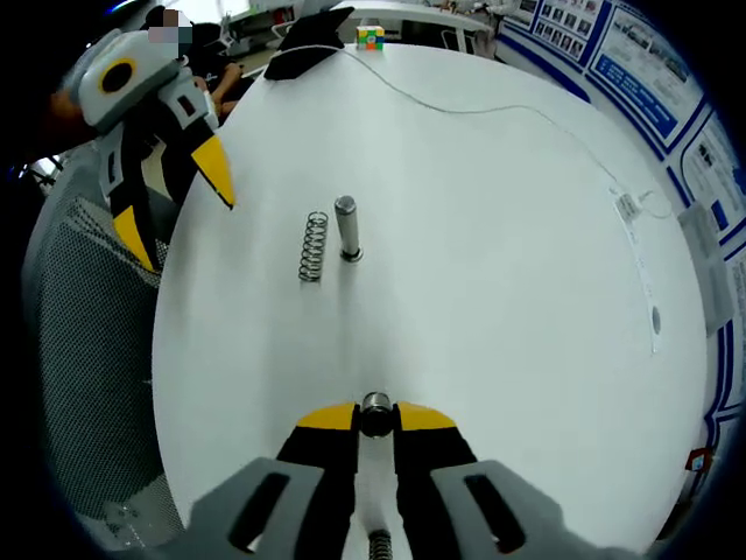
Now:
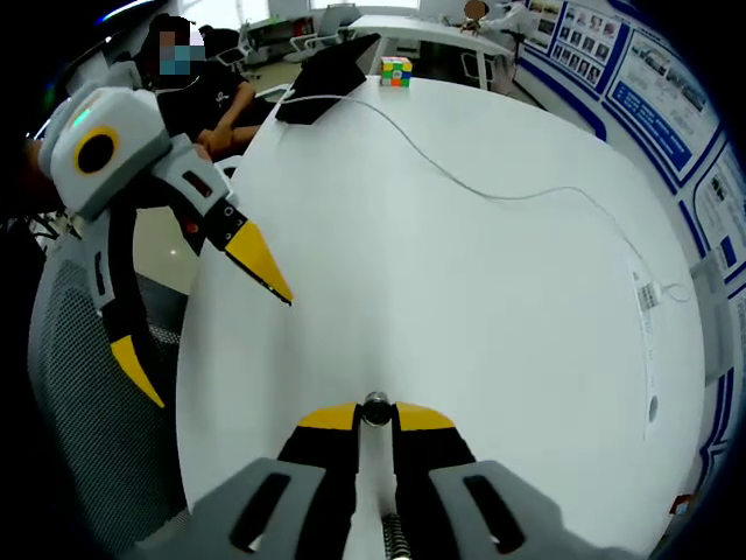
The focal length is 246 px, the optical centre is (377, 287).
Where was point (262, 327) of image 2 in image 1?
[248, 209]
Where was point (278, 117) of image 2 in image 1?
[266, 76]
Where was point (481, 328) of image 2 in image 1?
[452, 197]
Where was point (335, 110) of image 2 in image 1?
[316, 68]
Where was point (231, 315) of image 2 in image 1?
[220, 207]
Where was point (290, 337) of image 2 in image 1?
[272, 212]
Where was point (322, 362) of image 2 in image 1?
[300, 226]
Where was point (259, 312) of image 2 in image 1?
[246, 199]
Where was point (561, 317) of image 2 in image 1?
[534, 201]
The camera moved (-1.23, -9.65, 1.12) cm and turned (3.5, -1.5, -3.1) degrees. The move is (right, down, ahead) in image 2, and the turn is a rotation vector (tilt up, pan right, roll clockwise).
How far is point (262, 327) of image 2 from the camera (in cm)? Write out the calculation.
Match in image 1: (248, 209)
Lens distortion: too large to triangulate
Depth ~ 18.5 cm
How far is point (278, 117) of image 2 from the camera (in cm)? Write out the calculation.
Match in image 1: (266, 76)
Lens distortion: too large to triangulate
Depth ~ 29.6 cm
